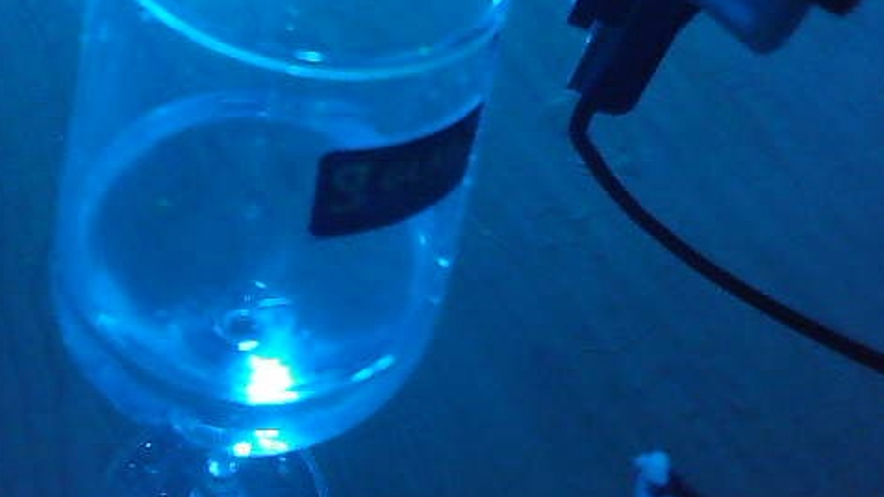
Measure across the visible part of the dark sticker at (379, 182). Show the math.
Actual span ≈ 2.4 cm
Edges: (313, 203), (469, 154)
Apparent span = √((469 - 313)² + (203 - 154)²) = 164 px
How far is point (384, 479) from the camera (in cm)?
28.8
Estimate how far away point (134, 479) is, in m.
0.272
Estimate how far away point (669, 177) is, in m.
0.417
